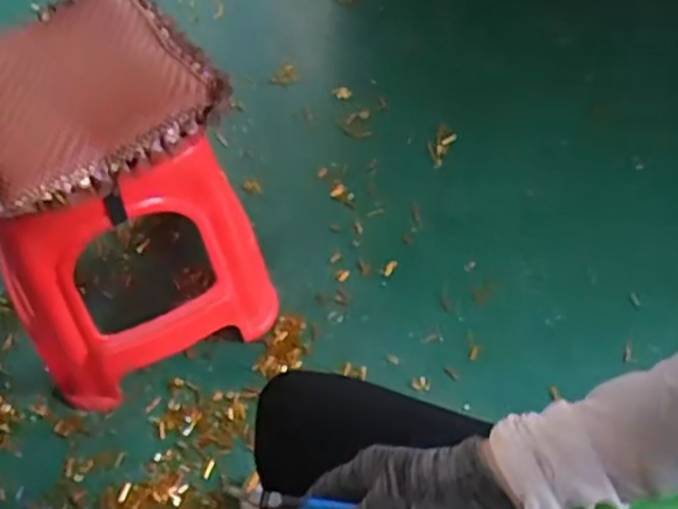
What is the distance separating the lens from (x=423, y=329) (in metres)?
1.295

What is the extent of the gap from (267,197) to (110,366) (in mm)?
438

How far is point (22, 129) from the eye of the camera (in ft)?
3.016

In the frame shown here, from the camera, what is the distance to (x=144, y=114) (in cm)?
91.6

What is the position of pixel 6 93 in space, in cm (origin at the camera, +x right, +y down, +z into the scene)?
(-40.3, -19.5, 93.3)

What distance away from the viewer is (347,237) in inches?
54.80

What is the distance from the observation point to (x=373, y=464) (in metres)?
0.506

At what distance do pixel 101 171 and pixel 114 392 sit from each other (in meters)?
0.438

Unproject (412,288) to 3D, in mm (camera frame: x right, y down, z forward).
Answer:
(125, 58, 1362)

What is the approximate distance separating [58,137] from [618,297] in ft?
2.990

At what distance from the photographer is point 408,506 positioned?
458 mm

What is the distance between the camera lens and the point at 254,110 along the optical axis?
150.1 centimetres

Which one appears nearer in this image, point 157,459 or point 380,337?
point 157,459

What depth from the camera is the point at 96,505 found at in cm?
112.7

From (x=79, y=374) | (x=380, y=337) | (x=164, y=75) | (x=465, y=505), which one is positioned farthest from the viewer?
(x=380, y=337)

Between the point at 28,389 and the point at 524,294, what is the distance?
82.9 cm

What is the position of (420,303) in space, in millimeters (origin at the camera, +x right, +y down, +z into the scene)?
(136, 82, 1335)

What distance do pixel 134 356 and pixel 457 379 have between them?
511 mm

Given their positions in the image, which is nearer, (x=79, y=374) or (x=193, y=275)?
(x=79, y=374)

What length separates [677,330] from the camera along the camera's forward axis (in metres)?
1.297

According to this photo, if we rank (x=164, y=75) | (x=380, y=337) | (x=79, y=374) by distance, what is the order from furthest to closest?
(x=380, y=337), (x=79, y=374), (x=164, y=75)

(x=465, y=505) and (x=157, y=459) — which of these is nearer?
(x=465, y=505)

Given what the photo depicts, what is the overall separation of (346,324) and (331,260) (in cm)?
12.4
